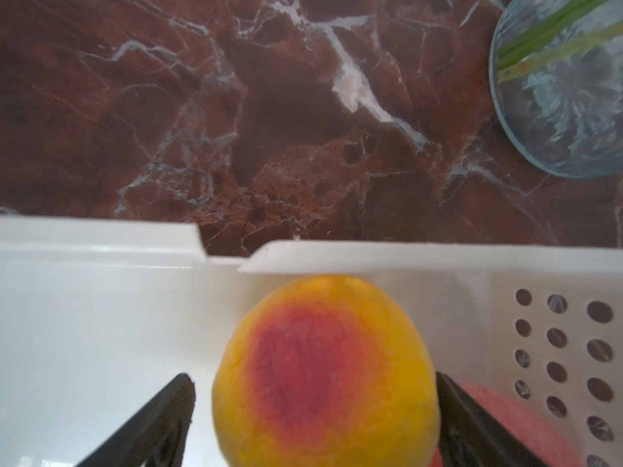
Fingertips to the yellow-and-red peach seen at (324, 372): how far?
1.1 inches
